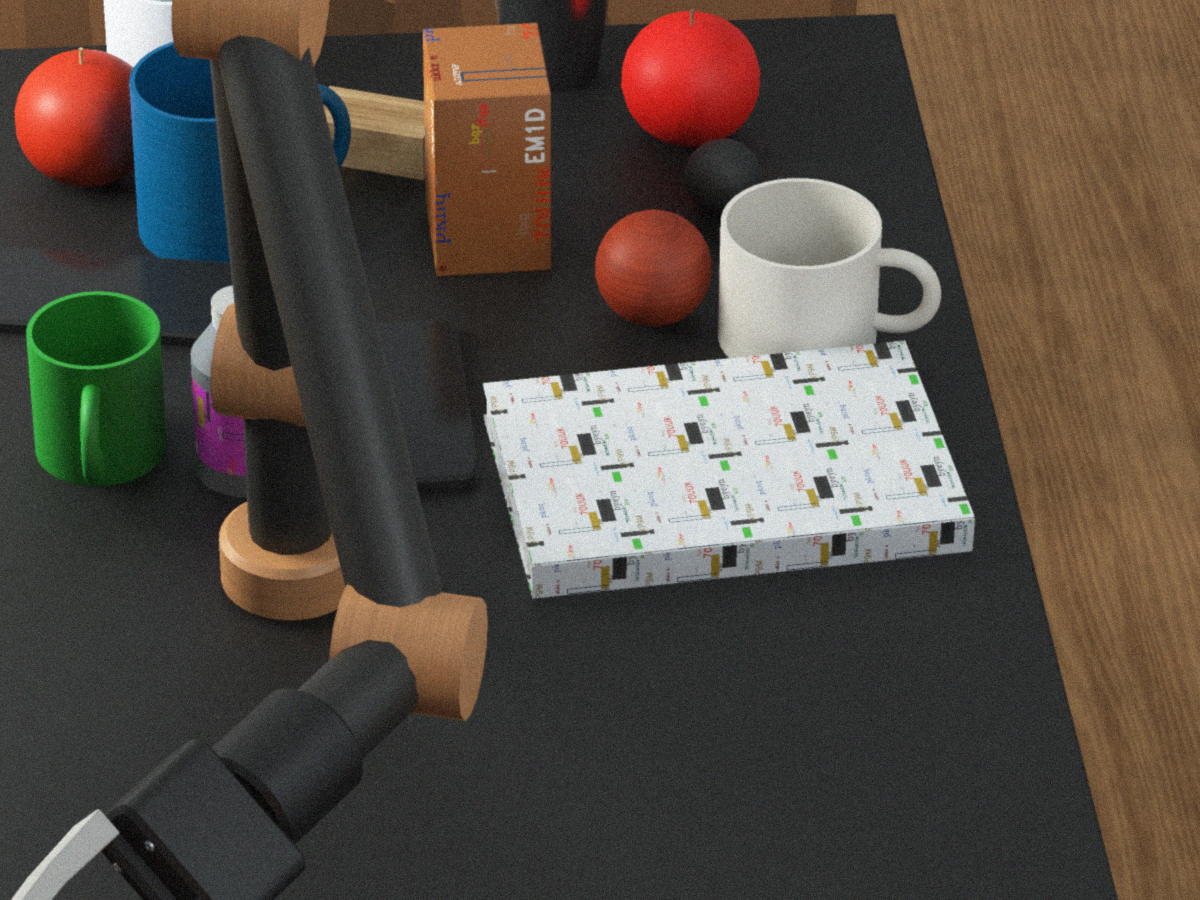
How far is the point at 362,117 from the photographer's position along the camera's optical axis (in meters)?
2.893

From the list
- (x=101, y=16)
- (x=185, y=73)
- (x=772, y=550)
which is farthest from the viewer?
(x=101, y=16)

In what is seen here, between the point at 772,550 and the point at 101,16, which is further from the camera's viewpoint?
the point at 101,16

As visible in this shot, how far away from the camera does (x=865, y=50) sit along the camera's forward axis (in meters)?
3.012

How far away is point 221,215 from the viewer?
9.169ft

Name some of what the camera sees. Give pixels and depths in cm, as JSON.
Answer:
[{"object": "ball", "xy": [653, 268], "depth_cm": 273.0}]

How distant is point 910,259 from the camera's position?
8.900 ft

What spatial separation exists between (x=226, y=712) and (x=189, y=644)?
0.196ft

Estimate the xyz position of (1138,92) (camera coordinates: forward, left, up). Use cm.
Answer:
(411.1, -45.8, 30.4)

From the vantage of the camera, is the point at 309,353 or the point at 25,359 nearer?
the point at 309,353

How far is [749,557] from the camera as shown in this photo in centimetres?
258.6

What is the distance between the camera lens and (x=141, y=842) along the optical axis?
2166 millimetres

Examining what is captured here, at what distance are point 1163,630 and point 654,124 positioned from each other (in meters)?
0.812

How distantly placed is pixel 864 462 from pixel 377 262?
352 mm

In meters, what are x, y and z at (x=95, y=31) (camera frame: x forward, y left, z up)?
(3.273, 0.341, 0.283)

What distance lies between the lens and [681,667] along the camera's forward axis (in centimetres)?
253.1

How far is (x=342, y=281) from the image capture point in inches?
90.31

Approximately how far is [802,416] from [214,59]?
480 millimetres
